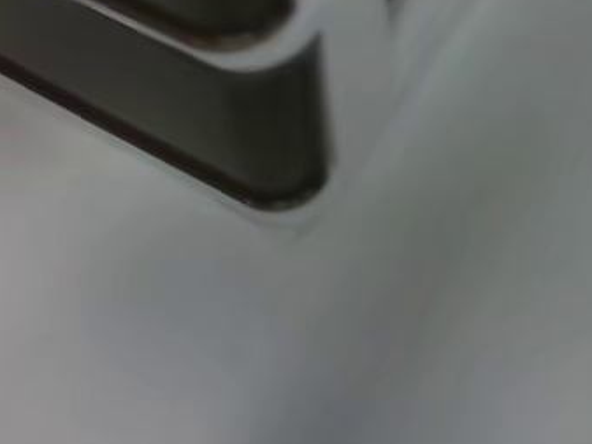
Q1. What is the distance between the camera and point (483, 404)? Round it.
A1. ~32 cm.

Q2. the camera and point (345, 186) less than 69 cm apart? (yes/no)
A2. Yes.

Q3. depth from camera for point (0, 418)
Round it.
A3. ~32 cm.

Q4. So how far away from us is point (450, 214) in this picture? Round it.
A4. ~34 cm.

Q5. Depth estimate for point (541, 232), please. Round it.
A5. ~34 cm.

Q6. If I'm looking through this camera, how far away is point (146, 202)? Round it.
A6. ~34 cm.

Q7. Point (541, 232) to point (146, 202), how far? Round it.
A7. ~12 cm.

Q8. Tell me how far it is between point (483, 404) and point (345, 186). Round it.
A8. ~7 cm.

